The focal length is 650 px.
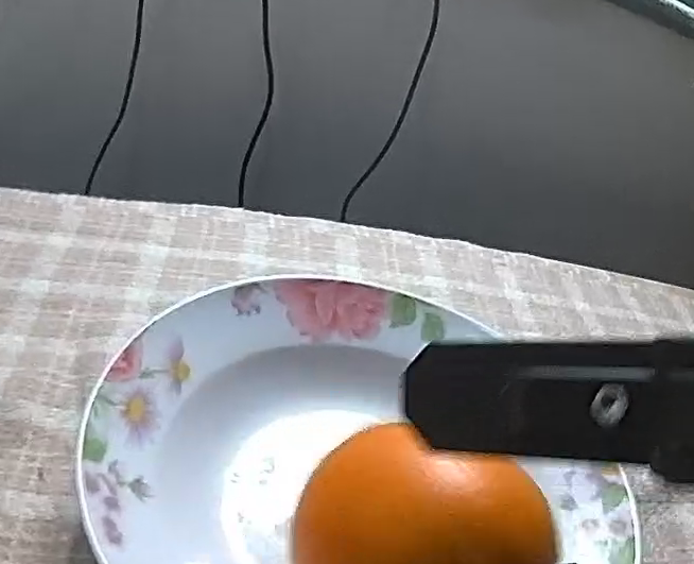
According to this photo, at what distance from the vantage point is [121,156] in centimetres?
47.0

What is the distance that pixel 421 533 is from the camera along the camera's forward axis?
0.128 m

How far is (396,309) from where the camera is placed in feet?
0.856

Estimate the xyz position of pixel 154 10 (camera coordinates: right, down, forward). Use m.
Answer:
(-0.133, -0.194, 0.415)

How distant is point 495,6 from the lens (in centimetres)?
43.7

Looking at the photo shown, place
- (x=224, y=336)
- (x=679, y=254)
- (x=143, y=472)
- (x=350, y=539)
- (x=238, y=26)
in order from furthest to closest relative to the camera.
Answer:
(x=679, y=254) → (x=238, y=26) → (x=224, y=336) → (x=143, y=472) → (x=350, y=539)

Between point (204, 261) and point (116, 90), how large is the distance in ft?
0.688

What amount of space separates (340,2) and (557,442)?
408 mm

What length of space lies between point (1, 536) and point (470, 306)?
0.249 metres

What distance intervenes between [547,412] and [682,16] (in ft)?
1.624

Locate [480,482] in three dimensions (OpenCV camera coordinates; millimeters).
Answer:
(29, 43, 134)

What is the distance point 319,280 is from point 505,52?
0.292m

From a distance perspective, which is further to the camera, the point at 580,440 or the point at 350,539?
the point at 350,539

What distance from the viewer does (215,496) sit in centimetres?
19.2

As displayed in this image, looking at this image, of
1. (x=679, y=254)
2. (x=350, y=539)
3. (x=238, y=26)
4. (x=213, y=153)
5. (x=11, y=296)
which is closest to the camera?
(x=350, y=539)

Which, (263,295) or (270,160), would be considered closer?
(263,295)

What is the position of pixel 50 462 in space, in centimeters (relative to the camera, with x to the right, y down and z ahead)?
(-10.0, 5.6, 19.5)

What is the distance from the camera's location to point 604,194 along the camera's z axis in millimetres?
530

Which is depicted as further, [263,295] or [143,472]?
[263,295]

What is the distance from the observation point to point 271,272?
31.9 cm

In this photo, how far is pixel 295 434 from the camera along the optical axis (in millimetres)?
225

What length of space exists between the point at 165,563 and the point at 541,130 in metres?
0.439

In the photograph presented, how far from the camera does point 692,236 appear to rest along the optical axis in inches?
22.11
